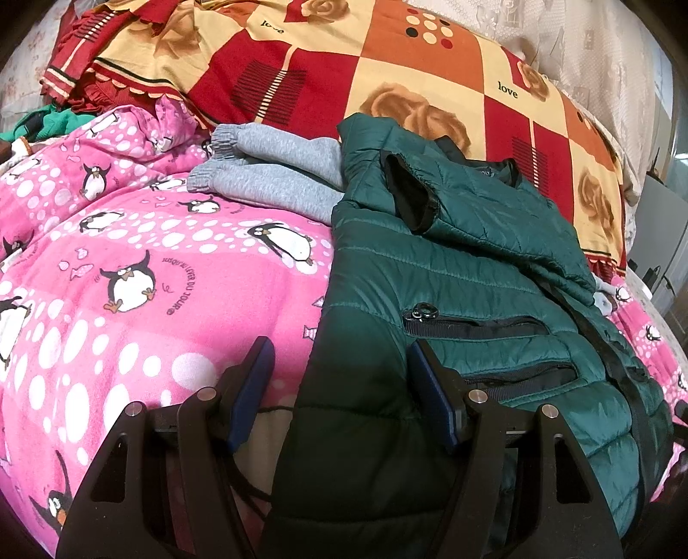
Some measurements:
From where the picture was taken, the spot at [349, 99] is about 15.1 in away.
The distance from the camera to the spot at [119, 313] is 3.8 in.
From where the picture was taken, the spot at [305, 261] is about 7.1 in away.
From where the picture was taken, the spot at [506, 294] is about 6.7 in away.
